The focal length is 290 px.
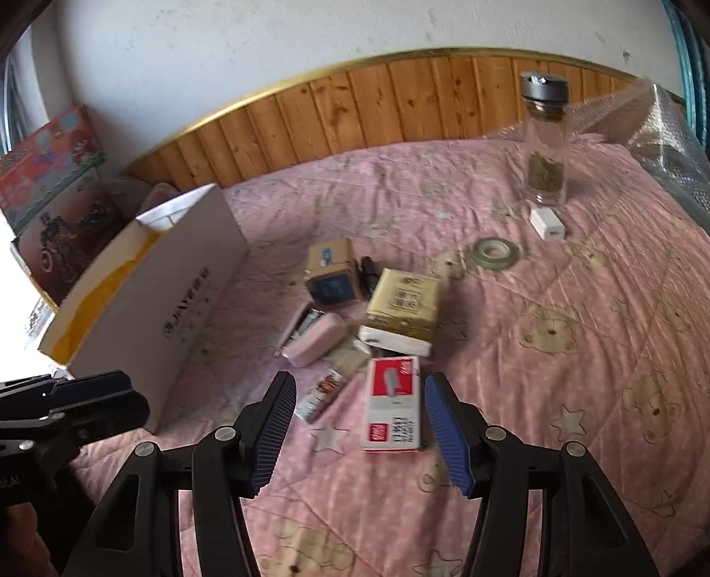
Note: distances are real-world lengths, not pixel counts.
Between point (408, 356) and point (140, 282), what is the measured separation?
0.856 feet

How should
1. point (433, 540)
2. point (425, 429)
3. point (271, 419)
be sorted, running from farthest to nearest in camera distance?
point (425, 429) → point (433, 540) → point (271, 419)

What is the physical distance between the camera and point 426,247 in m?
0.321

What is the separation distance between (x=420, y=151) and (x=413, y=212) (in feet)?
0.863

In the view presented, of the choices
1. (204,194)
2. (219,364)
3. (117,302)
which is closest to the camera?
(117,302)

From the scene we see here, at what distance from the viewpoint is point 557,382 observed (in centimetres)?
16.9

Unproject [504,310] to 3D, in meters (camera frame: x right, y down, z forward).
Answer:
(0.132, 0.018, 0.230)

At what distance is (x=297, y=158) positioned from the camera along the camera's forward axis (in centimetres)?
68.7

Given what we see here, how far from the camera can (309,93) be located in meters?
0.558

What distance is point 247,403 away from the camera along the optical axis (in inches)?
8.97

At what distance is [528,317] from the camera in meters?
0.218

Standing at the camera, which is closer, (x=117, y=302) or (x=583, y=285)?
(x=117, y=302)

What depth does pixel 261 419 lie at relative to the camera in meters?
0.080

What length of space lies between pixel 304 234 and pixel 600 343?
38.8 centimetres

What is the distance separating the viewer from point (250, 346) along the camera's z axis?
27.9cm

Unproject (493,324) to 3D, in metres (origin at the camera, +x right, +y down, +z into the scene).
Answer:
(0.117, 0.030, 0.224)

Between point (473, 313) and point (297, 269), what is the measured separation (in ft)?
0.703

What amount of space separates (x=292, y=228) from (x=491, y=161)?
14.87 inches

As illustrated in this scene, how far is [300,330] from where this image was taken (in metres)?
0.253

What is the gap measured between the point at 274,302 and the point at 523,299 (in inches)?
10.27

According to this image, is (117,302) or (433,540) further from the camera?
(117,302)

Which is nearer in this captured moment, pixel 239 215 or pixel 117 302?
pixel 117 302

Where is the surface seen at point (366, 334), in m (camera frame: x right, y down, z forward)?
(0.009, 0.034, 0.215)
